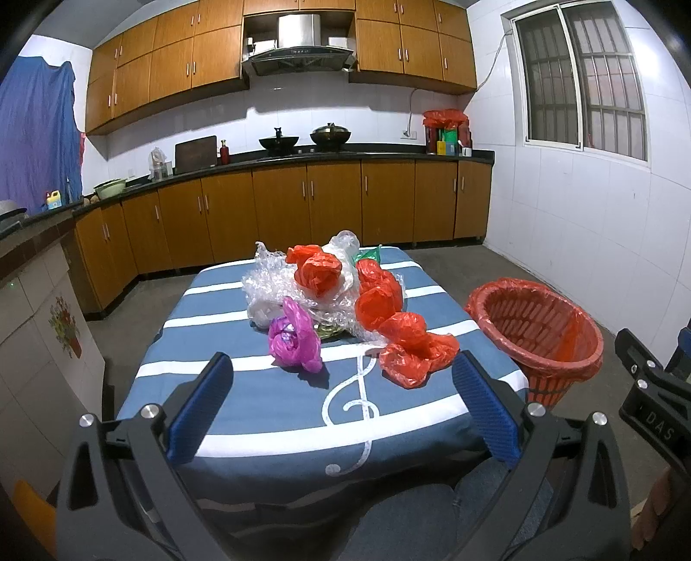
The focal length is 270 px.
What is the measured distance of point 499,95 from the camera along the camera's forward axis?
1461 mm

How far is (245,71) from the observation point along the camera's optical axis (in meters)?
1.456

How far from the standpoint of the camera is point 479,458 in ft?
0.886

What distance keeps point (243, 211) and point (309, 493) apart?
5.766ft

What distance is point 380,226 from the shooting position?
75.36 inches

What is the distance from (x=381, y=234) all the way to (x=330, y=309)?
164.3cm

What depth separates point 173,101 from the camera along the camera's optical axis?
1438 millimetres

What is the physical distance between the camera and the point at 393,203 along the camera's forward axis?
185.2cm

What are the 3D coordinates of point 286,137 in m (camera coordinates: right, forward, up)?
(-0.425, 1.692, 1.049)

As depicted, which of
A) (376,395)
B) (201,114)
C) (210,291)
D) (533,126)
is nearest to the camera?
(376,395)

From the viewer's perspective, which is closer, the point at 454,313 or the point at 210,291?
the point at 454,313

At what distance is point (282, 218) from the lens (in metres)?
1.759

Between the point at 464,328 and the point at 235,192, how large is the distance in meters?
1.689

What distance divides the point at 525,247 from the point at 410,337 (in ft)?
6.108

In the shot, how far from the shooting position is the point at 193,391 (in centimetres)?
7.7

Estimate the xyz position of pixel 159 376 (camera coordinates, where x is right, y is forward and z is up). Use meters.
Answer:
(-0.263, 0.291, -0.134)

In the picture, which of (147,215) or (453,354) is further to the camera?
(147,215)

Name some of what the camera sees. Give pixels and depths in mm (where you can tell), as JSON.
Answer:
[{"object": "green scrap", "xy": [369, 255]}, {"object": "crumpled red bag", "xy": [415, 350], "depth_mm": 308}, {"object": "table", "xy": [277, 414], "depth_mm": 256}, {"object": "magenta plastic bag", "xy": [296, 339]}]
